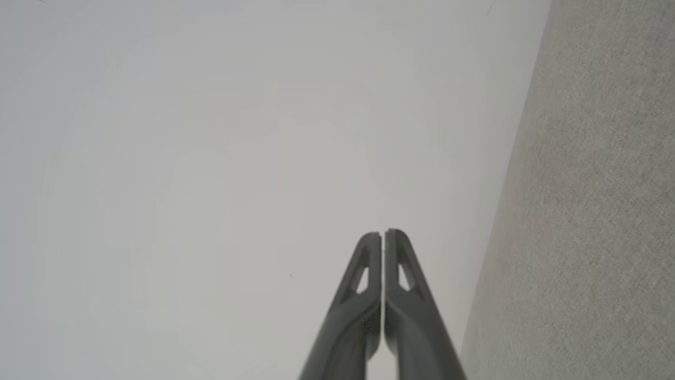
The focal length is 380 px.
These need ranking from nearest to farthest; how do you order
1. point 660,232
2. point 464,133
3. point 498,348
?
point 660,232
point 498,348
point 464,133

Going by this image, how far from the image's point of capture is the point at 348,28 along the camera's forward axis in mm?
470

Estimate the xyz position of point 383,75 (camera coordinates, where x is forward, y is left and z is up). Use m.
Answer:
(0.491, -0.061, 0.151)

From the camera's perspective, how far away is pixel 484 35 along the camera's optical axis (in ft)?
1.514

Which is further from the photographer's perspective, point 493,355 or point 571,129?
point 493,355

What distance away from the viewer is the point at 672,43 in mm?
160

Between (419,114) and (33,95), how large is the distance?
1.688ft

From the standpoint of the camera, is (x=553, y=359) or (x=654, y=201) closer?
(x=654, y=201)

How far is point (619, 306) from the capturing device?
7.74 inches

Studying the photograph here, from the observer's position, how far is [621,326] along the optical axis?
19.4cm

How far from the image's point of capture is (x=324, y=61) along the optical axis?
48.9 centimetres

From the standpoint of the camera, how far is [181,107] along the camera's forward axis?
1.722 feet

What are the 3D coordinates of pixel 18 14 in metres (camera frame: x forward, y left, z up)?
(0.485, 0.394, 0.217)

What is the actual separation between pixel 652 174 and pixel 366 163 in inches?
15.32

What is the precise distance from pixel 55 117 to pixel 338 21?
0.402 m

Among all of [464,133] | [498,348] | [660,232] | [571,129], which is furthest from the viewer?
[464,133]

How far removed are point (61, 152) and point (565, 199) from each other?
0.628 metres

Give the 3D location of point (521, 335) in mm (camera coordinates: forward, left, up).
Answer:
(333, -167, -132)

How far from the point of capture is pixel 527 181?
33.8cm

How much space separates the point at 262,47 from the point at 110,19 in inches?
7.36

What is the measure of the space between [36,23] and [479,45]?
0.558 m

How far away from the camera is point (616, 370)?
7.83 inches

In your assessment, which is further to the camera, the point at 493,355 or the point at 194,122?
the point at 194,122
